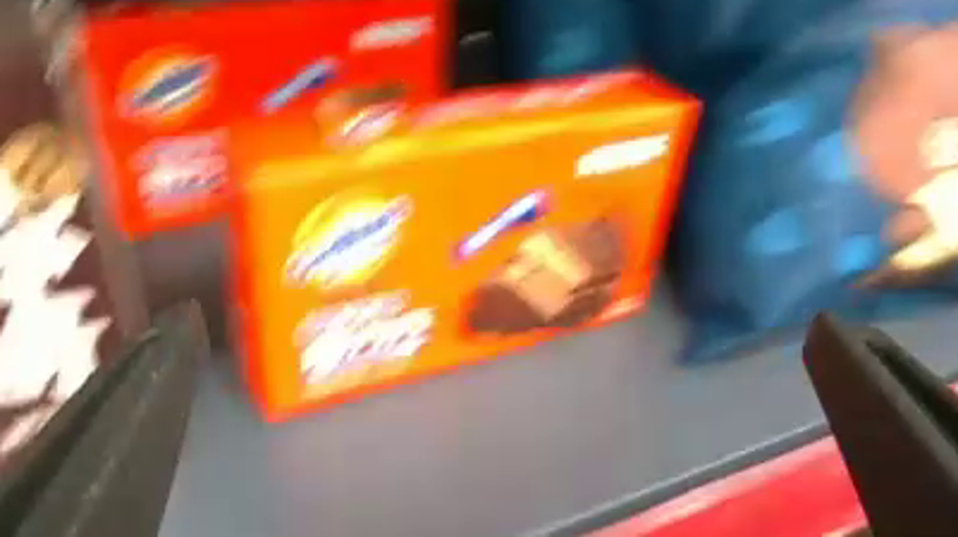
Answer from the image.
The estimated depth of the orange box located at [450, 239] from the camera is 28.6 cm.
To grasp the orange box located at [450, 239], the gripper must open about 10.6 cm.
